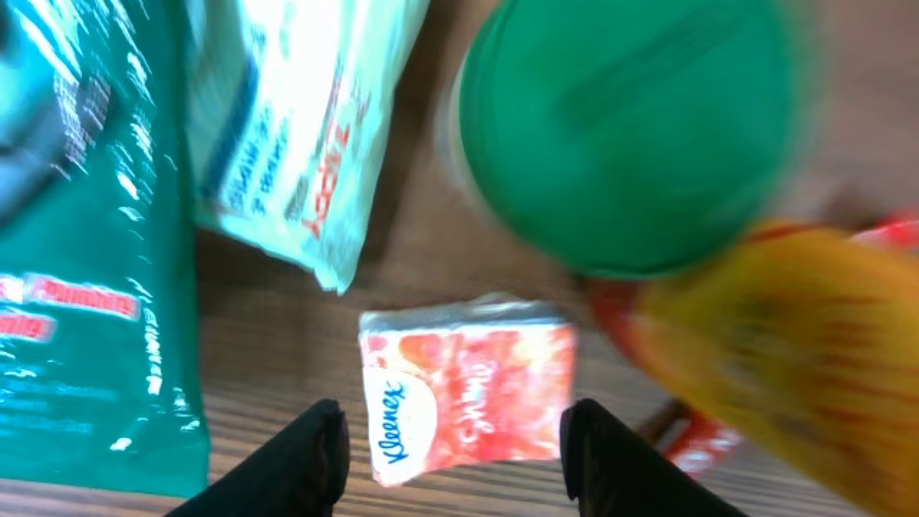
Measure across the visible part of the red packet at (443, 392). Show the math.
Real span ≈ 6.7 cm
Edges: (368, 400), (571, 380)
Apparent span = √((571 - 368)² + (400 - 380)²) = 204 px
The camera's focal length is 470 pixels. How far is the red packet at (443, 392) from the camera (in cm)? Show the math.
Depth = focal length × real span / apparent span = 470 × 6.7 / 204 = 15.4 cm
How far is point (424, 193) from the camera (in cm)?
16.6
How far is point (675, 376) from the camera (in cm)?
13.6
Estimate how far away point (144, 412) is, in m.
0.123
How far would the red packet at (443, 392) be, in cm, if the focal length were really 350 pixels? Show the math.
Depth = focal length × real span / apparent span = 350 × 6.7 / 204 = 11.5 cm
